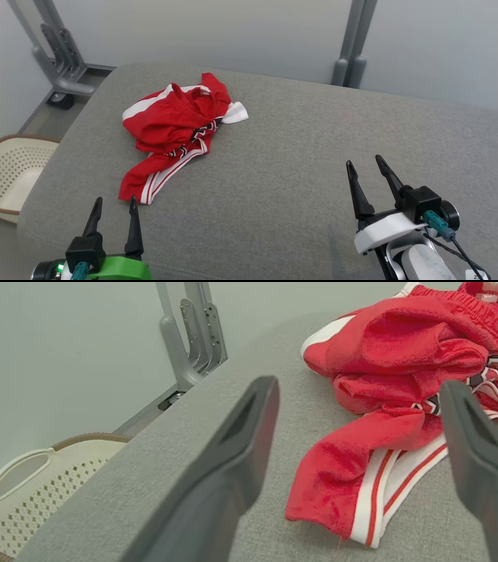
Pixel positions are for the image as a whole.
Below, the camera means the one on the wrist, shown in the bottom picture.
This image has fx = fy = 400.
nearer the camera? the spot at pixel <50, 539> or the garment near <414, 351> Answer: From the camera's viewpoint, the closer of the spot at pixel <50, 539> and the garment near <414, 351> is the garment near <414, 351>.
nearer the camera? the spot at pixel <424, 392> or the basket near <35, 488> Answer: From the camera's viewpoint, the closer of the spot at pixel <424, 392> and the basket near <35, 488> is the spot at pixel <424, 392>.
nearer the camera? the spot at pixel <435, 319> or the spot at pixel <488, 444> Answer: From the camera's viewpoint, the closer of the spot at pixel <435, 319> and the spot at pixel <488, 444> is the spot at pixel <488, 444>.
nearer the camera? the spot at pixel <355, 490> or the spot at pixel <14, 530> Answer: From the camera's viewpoint, the closer of the spot at pixel <355, 490> and the spot at pixel <14, 530> is the spot at pixel <355, 490>.
